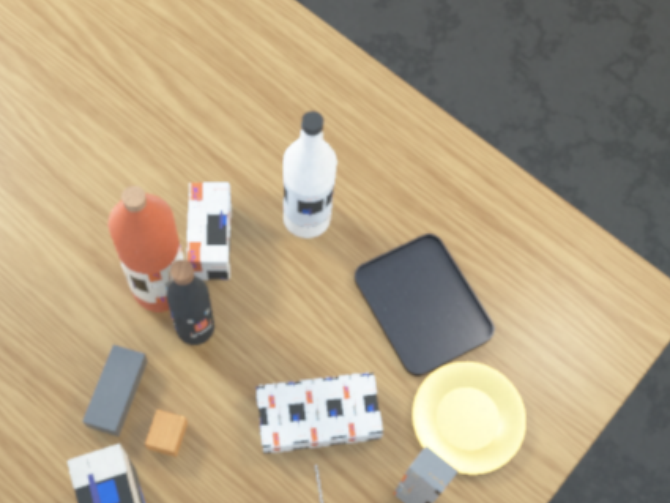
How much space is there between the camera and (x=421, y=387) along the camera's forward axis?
1484 mm

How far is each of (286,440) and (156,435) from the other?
7.28 inches

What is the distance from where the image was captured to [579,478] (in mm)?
2284

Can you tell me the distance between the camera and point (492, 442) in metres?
1.47

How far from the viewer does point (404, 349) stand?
1518 millimetres

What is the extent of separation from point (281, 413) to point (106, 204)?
1.494ft

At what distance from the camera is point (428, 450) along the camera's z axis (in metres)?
1.26

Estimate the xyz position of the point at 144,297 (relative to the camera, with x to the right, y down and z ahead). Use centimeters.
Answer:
(-28.4, 6.8, 147.1)

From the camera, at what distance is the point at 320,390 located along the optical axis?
57.10 inches

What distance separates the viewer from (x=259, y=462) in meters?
1.44

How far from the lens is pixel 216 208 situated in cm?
151.4

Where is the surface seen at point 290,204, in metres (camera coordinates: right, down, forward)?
(-0.067, -0.072, 1.499)

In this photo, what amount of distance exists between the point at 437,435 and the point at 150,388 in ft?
1.42

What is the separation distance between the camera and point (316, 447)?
145.2 cm

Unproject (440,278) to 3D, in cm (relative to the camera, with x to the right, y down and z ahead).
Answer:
(16.8, 4.3, 156.8)
